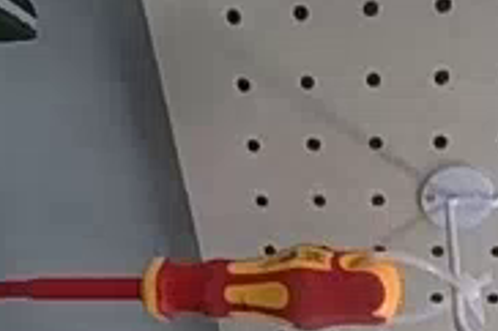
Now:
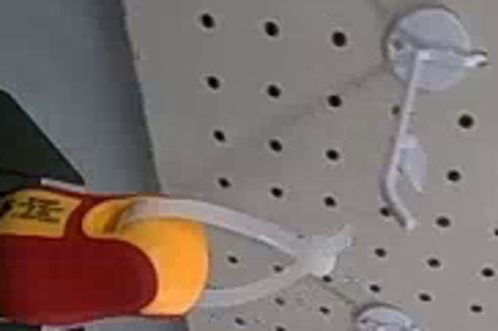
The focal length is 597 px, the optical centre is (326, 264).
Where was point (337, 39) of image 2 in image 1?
[377, 200]
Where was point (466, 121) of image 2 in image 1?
[497, 251]
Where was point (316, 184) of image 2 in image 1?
hidden
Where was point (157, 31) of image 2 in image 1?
[218, 215]
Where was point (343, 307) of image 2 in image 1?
out of view
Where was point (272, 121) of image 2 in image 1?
hidden
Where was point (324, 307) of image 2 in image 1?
out of view
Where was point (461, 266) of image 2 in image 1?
out of view
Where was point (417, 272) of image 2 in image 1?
out of view
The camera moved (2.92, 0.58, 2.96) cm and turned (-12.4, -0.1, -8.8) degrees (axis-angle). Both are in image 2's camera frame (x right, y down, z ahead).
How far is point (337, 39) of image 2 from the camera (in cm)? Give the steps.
In image 1: (377, 200)
Lens distortion: small
Without the rotation = (377, 200) rotated by (12.4, 0.1, 8.8) degrees = (400, 74)
Parallax in x = 400 - 337 = 63 px
Pixels from centre = 400 - 326 = 74 px
Depth = (focal length * move right - pixels from centre * move ahead) / parallax = (597 * 2.92 - 74 * 2.96) / 63 = (1743.24 - 219.04) / 63 = 1524.2 / 63 = 24.2 cm
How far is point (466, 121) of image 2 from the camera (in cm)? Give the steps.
In image 1: (497, 251)
Lens distortion: small
Without the rotation = (497, 251) rotated by (12.4, 0.1, 8.8) degrees = (512, 147)
Parallax in x = 512 - 466 = 46 px
Pixels from centre = 512 - 326 = 186 px
Depth = (focal length * move right - pixels from centre * move ahead) / parallax = (597 * 2.92 - 186 * 2.96) / 46 = (1743.24 - 550.56) / 46 = 1192.68 / 46 = 25.9 cm
